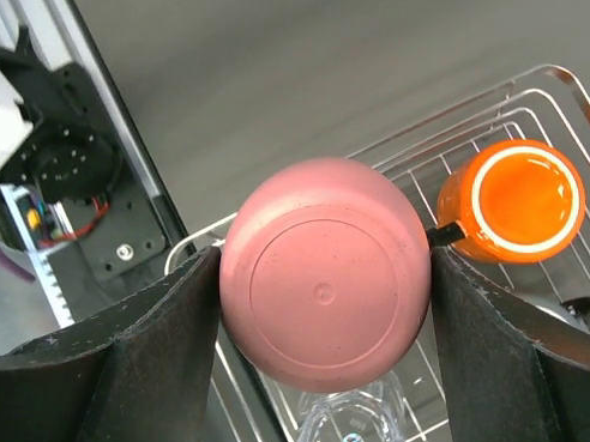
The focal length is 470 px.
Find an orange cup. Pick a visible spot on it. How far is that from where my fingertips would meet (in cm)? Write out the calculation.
Where the fingertips would meet: pixel (328, 258), depth ≈ 14.9 cm
Orange cup: pixel (515, 199), depth ≈ 30.8 cm
Ahead = object depth - fingertip depth = 30.8 - 14.9 = 15.9 cm
Right of the fingertips ≈ 11.8 cm
Down from the fingertips ≈ -1.7 cm
Distance = √(ahead² + right² + down²) = √(15.9² + 11.8² + (-1.7)²) = 19.9 cm
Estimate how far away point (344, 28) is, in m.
0.441
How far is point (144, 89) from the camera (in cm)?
43.9
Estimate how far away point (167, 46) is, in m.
0.443
